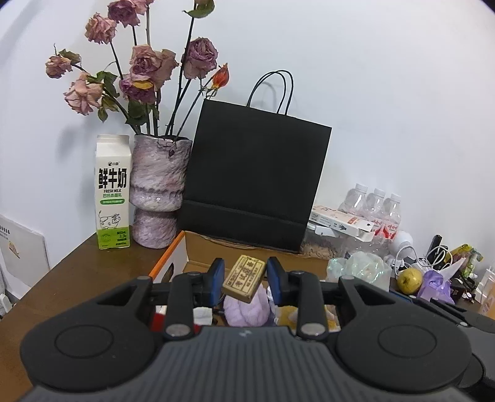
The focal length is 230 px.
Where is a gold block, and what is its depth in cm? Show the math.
Location: (244, 278)
Edges: (230, 270), (259, 285)
Apparent size = √((259 − 230)² + (285 − 270)²) = 33 px
True size ≈ 2.1 cm
Distance = focal length × true size / apparent size = 230 × 2.1 / 33 = 14.6 cm
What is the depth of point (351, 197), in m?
0.555
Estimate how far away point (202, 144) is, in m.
0.421
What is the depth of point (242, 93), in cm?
49.5
